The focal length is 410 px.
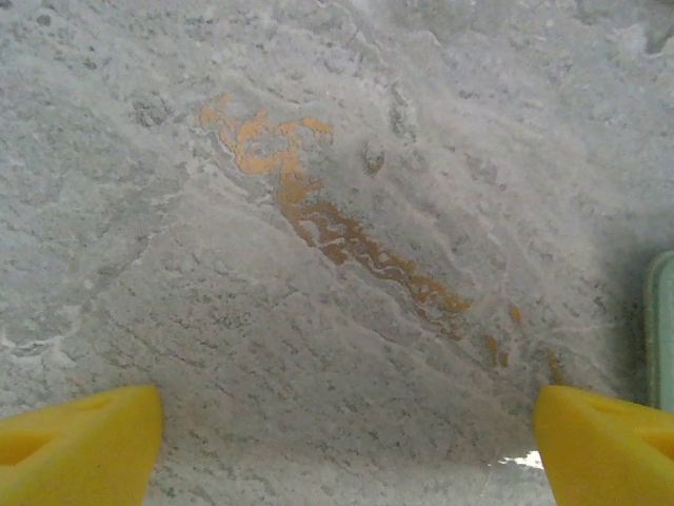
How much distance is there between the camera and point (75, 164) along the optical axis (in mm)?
88

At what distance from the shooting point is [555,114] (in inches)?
3.45

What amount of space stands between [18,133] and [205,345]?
0.197 ft

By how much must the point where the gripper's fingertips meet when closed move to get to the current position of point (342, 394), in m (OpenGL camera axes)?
(-0.001, 0.003, -0.002)

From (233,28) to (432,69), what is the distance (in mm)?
42

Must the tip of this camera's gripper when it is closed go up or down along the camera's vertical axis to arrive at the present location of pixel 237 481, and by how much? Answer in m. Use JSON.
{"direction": "down", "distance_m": 0.019}

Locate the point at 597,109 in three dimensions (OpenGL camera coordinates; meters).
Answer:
(0.055, 0.031, -0.088)

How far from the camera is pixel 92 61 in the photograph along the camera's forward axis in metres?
0.085

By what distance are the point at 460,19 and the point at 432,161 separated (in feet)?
0.097

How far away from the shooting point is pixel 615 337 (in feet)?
0.308

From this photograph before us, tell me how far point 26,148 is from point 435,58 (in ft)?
0.291

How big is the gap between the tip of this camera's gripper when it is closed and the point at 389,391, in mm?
10

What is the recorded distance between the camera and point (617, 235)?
3.58 inches

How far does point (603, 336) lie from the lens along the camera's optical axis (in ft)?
0.307

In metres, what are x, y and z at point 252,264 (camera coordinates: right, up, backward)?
(-0.020, -0.002, -0.091)

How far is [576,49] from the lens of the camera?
0.086m

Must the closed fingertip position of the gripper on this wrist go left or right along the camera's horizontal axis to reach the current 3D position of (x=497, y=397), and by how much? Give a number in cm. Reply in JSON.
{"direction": "right", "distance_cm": 3.5}

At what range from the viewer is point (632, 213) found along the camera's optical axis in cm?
9.0

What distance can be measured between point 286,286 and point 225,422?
3.5 cm

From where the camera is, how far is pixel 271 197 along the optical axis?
0.089 metres

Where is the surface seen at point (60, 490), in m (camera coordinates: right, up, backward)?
(-0.043, -0.036, -0.062)
